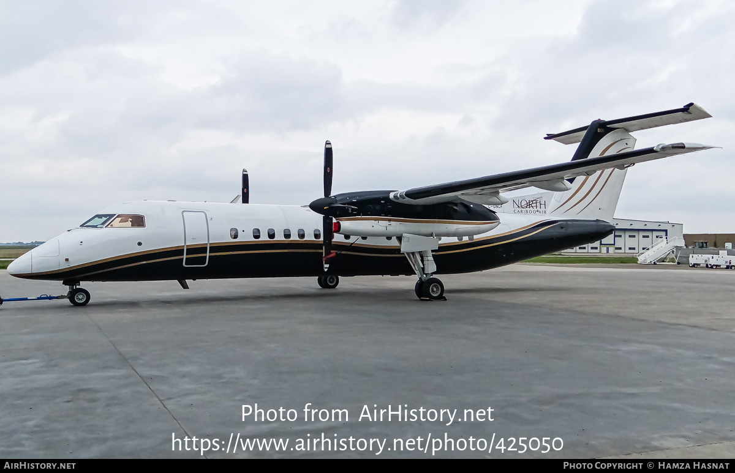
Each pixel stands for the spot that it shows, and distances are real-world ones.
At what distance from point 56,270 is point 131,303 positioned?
2337 mm

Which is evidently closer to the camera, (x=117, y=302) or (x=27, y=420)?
(x=27, y=420)

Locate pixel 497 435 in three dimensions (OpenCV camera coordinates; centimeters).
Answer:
(114, 174, 457)

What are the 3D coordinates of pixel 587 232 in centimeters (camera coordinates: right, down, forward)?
(791, -13, 1886)

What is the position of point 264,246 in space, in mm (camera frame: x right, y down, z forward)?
(-3077, 312, 15703)

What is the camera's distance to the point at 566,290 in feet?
64.0

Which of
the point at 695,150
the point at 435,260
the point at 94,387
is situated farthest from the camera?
the point at 435,260

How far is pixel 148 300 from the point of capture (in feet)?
51.2

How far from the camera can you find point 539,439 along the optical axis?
451cm

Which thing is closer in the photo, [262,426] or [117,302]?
[262,426]

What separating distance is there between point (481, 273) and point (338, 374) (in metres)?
27.7

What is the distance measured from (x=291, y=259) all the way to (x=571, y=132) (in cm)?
1214

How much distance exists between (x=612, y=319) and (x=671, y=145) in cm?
422

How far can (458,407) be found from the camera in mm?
5301

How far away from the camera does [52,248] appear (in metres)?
13.1

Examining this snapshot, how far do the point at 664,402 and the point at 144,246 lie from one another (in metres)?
12.6

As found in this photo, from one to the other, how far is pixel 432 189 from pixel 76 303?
1008 centimetres

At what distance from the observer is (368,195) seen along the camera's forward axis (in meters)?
15.4

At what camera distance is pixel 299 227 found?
16.4 meters

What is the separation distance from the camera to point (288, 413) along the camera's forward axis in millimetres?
5090

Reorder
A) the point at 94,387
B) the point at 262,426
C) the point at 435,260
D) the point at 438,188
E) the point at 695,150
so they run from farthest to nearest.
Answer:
1. the point at 435,260
2. the point at 438,188
3. the point at 695,150
4. the point at 94,387
5. the point at 262,426

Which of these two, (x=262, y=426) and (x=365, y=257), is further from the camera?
(x=365, y=257)

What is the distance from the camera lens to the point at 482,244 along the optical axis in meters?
18.3
